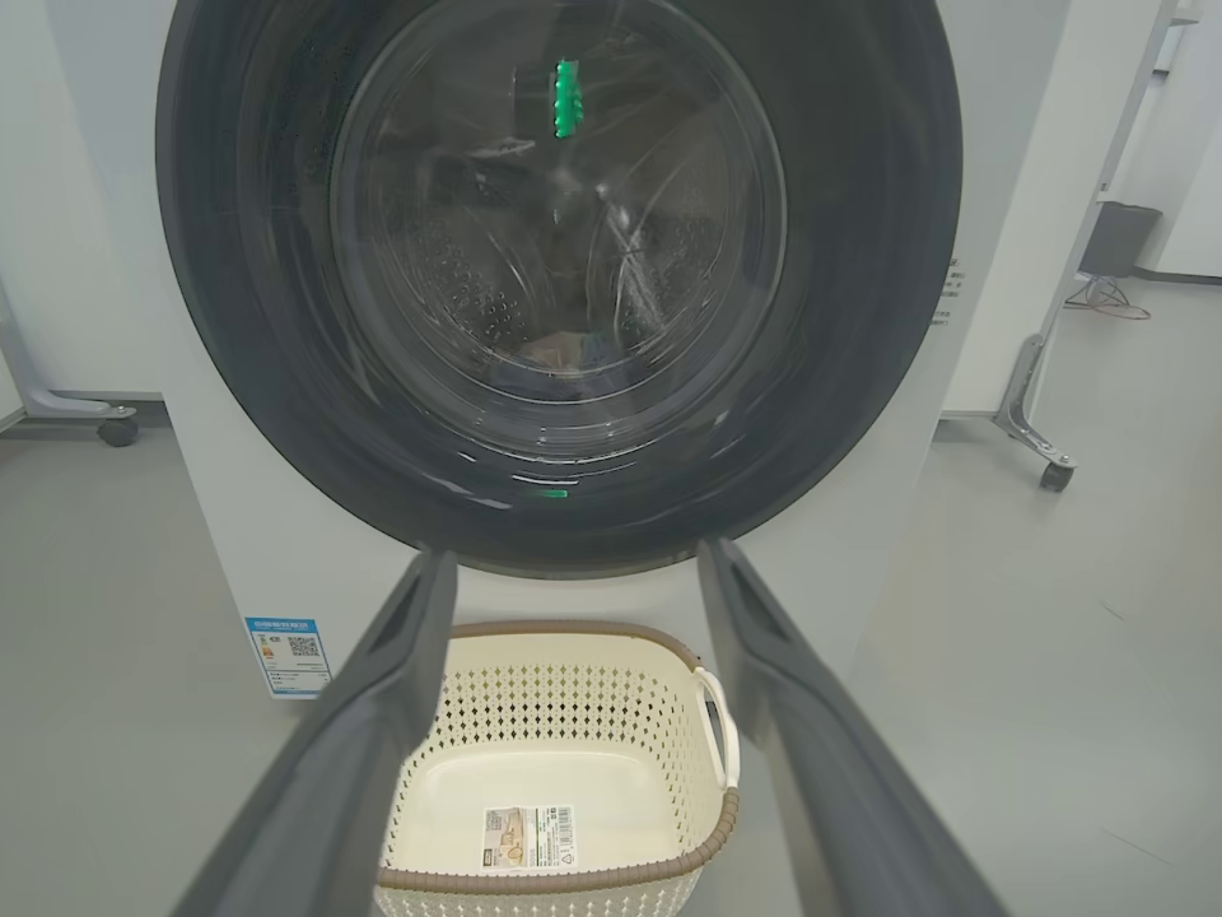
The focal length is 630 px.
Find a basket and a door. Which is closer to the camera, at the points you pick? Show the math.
Basket: pixel (564, 712), depth ≈ 57.2 cm
Door: pixel (259, 320), depth ≈ 39.6 cm
Compare the depths: 39.6 < 57.2
Answer: door
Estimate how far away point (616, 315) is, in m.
0.460
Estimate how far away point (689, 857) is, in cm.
37.0
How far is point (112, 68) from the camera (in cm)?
34.7
